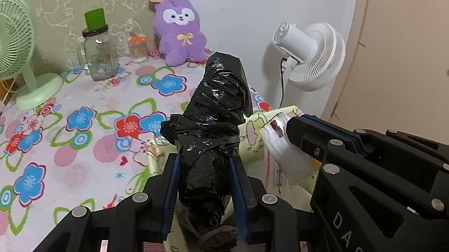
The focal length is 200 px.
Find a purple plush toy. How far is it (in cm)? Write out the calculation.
Position in the image: (177, 25)
Endpoints: (159, 36), (199, 26)
Span in the image = √((199 - 159)² + (36 - 26)²) = 41 px
True span ≈ 11.6 cm
Depth = focal length × true span / span in the image = 200 × 11.6 / 41 = 56.6 cm
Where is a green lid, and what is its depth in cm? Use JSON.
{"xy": [94, 19], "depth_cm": 41.0}
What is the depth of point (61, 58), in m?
0.54
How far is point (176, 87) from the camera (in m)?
0.46
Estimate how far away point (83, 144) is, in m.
0.32
